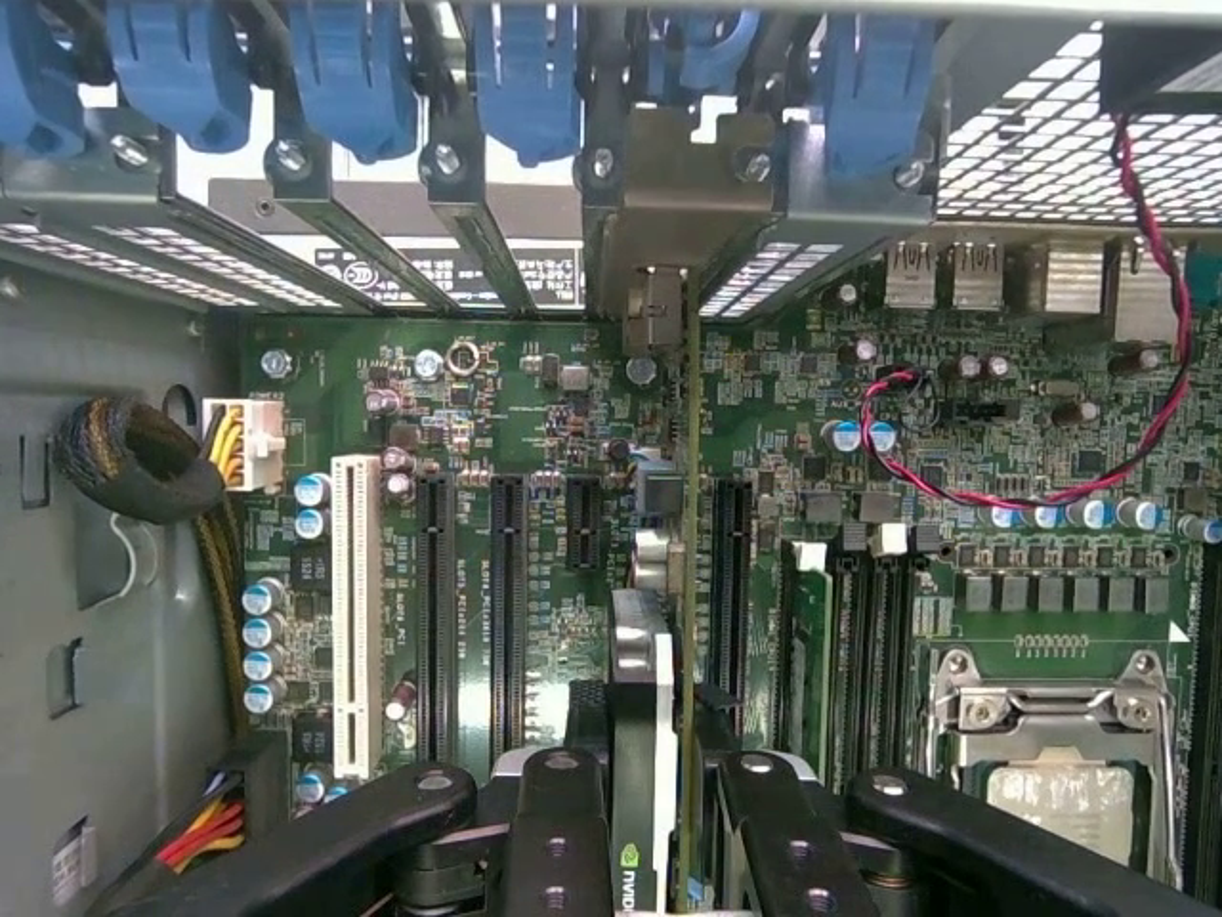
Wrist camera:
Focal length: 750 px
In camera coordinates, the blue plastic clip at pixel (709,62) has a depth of 9.0 cm.
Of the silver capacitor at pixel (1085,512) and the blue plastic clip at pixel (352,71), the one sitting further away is the silver capacitor.
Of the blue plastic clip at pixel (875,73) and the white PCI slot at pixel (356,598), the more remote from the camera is the white PCI slot.
